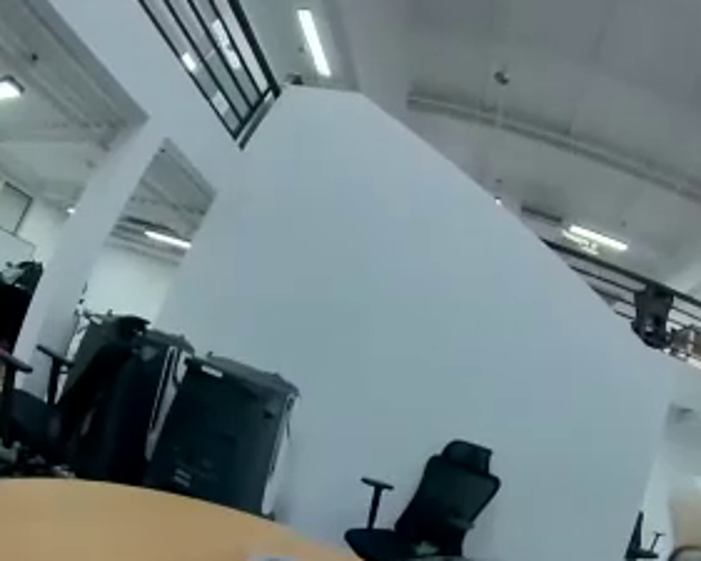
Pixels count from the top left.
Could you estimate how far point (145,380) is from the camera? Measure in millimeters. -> Roughly 2059 millimeters from the viewpoint.
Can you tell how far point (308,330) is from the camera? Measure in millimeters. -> It's about 2492 millimeters away.
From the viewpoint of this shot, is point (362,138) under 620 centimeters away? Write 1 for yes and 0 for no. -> 1
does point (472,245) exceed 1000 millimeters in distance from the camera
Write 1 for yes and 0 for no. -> 1
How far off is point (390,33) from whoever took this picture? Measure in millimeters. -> 4563 millimeters from the camera.
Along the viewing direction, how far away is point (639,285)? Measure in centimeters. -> 369.0 centimeters from the camera.
